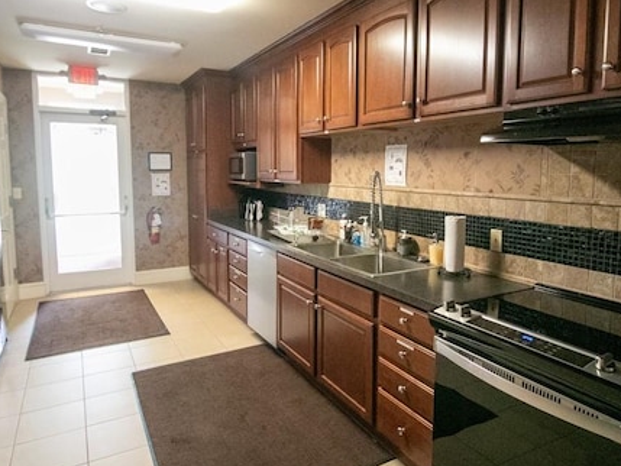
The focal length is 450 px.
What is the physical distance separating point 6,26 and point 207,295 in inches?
120

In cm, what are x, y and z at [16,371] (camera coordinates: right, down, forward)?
(-209, 98, 326)

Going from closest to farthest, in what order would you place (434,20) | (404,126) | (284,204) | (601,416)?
(601,416)
(434,20)
(404,126)
(284,204)

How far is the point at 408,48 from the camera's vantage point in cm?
226

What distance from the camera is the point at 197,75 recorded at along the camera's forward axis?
485 centimetres

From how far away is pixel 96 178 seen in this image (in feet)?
17.6

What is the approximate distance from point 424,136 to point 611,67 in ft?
4.29

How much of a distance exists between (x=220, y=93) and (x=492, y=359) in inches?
161

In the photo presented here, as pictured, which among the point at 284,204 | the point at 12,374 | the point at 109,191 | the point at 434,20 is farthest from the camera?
the point at 109,191

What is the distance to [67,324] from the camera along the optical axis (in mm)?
4181

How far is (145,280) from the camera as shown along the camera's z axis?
18.5 ft

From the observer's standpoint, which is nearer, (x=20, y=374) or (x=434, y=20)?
(x=434, y=20)

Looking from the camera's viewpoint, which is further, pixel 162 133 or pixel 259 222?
pixel 162 133

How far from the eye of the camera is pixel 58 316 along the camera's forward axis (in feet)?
14.5

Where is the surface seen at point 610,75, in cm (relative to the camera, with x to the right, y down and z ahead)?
(99, -52, 144)

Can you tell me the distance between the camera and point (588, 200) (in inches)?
73.8

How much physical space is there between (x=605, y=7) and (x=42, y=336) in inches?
174

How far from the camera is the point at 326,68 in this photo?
9.83ft

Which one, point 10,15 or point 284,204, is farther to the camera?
point 284,204

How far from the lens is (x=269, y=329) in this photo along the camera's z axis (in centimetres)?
347

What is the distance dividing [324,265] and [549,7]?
5.45ft

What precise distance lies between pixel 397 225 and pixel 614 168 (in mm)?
1357

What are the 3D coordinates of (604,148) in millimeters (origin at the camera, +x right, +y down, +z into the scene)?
(1214, -351, 1807)
